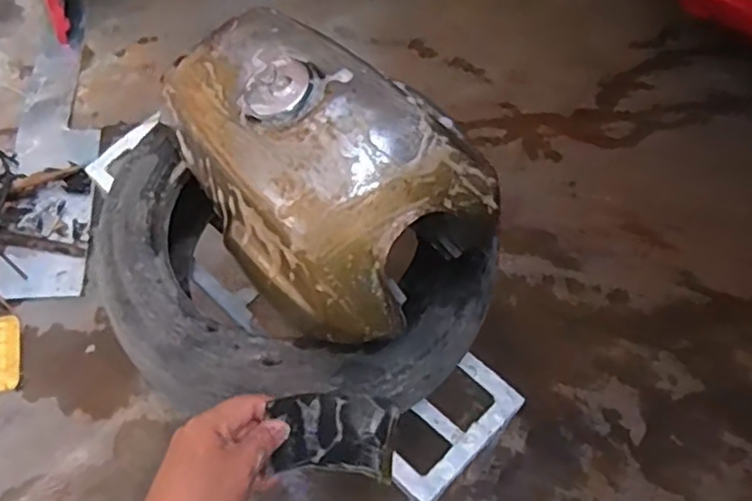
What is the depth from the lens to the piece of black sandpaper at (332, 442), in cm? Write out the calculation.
Edges: (266, 412), (397, 421)
True size across the line of sight ≈ 10.7 cm
Size in pixels = √((397 - 266)² + (421 - 412)²) = 131 px
Focal length ≈ 650 px
Depth = focal length · true size / size in pixels = 650 · 10.7 / 131 = 53.1 cm
